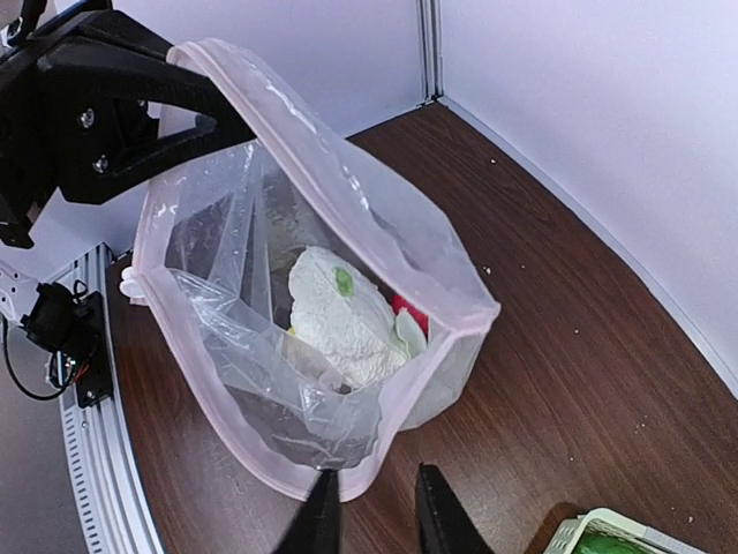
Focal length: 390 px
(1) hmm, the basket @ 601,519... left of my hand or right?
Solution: right
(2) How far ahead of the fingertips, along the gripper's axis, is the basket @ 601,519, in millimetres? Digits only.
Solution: 84
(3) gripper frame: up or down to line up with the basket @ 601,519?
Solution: down
